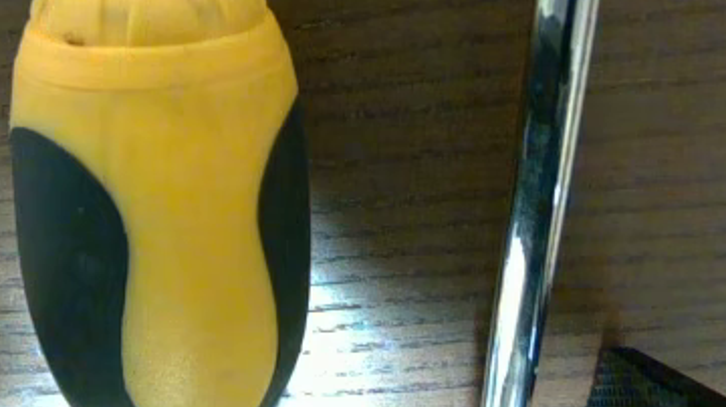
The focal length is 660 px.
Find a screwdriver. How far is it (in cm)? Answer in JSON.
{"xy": [156, 127], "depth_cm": 5.2}
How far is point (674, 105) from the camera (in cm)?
8.0
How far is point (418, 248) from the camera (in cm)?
8.7
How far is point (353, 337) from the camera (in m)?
0.09
